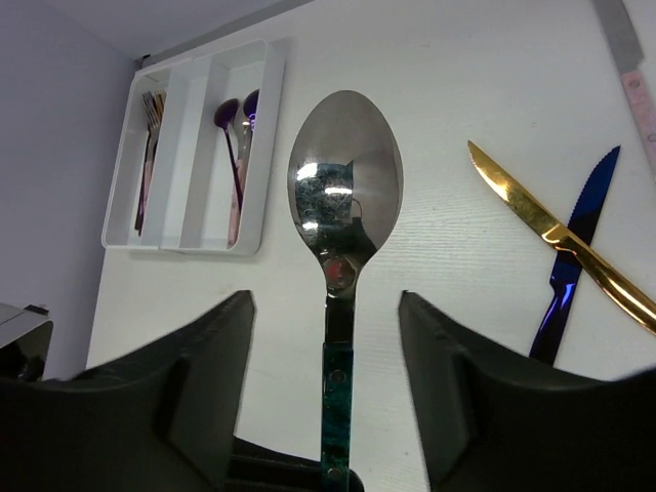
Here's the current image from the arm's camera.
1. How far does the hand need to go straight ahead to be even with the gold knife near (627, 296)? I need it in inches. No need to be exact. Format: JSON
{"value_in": 3}
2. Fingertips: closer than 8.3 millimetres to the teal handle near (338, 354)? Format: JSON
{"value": false}
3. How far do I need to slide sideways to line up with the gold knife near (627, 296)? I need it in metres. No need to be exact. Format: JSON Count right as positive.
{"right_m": 0.22}
